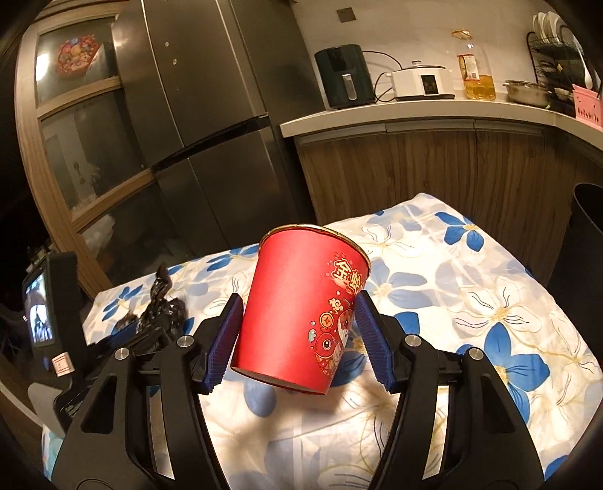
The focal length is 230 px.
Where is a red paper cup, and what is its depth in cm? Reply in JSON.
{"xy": [302, 313], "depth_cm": 9.8}
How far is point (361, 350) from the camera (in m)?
0.162
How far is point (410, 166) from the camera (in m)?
0.639
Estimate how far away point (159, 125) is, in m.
0.747
